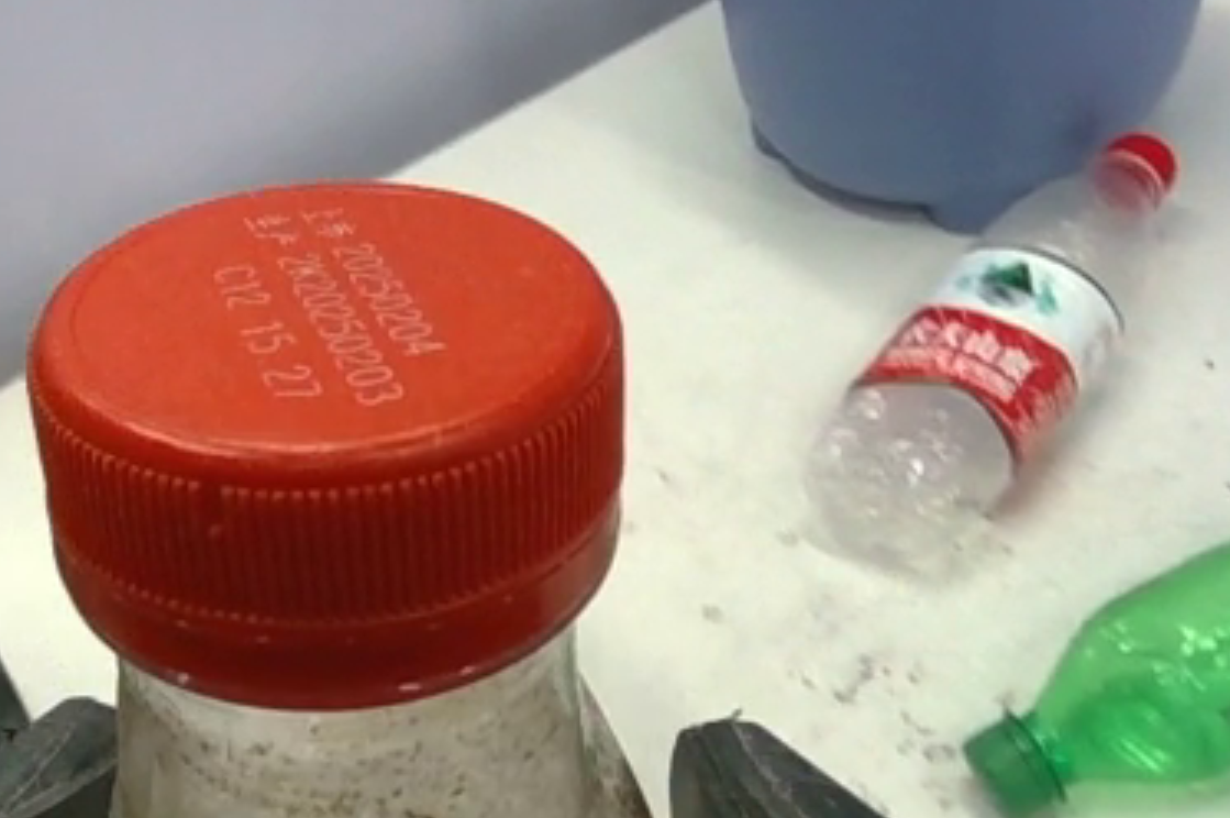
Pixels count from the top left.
<question>If you number the objects in this photo along a horizontal line so that the green cap at column 1007, row 756 gets a smaller number than the red cap at column 328, row 354, do you start counting from the right or left?
(A) right
(B) left</question>
<answer>(A) right</answer>
<question>Which way, left or right, should the view swing so the shot moves off the green cap at column 1007, row 756 and onto the red cap at column 328, row 354?
(A) right
(B) left</question>
<answer>(B) left</answer>
